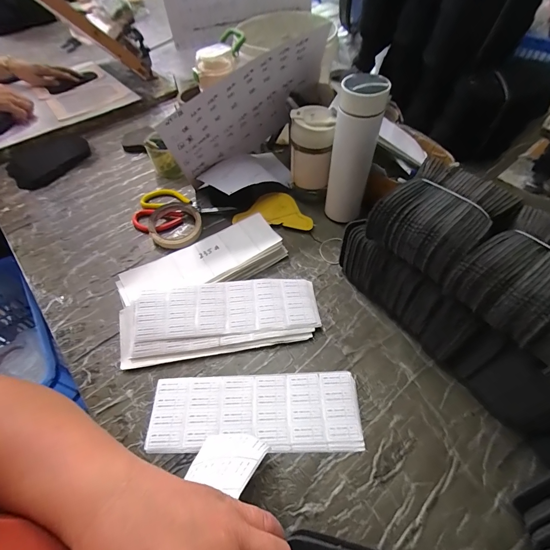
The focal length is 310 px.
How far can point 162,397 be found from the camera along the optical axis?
1.295 ft

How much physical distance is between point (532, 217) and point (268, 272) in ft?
1.139

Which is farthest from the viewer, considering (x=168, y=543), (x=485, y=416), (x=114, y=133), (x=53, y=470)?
(x=114, y=133)

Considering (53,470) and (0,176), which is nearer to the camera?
(53,470)

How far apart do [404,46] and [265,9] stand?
0.314 m

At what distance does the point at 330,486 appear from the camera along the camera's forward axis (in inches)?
13.25

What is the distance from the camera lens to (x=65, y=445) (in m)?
0.231

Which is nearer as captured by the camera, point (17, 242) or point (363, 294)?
point (363, 294)

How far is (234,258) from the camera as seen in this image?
499 mm

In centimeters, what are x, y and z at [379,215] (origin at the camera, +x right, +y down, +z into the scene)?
(12.5, -7.1, 36.6)

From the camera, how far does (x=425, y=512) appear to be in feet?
1.051

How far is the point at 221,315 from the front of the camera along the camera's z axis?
447 mm

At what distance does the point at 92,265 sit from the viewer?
0.527 meters

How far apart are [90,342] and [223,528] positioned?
34.5 cm

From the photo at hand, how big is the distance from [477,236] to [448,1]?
1.570 ft

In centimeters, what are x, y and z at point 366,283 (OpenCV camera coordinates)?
(14.0, 1.3, 46.9)

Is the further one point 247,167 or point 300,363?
point 247,167

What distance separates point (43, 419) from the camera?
9.92 inches

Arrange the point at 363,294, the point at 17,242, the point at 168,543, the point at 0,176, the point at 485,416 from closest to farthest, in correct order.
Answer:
the point at 168,543, the point at 485,416, the point at 363,294, the point at 17,242, the point at 0,176

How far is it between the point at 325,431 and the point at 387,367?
0.121 metres

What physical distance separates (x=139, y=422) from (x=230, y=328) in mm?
159

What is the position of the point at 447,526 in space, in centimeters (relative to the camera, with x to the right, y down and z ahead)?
(17.5, 25.6, 31.4)

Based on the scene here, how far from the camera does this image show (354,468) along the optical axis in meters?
0.347
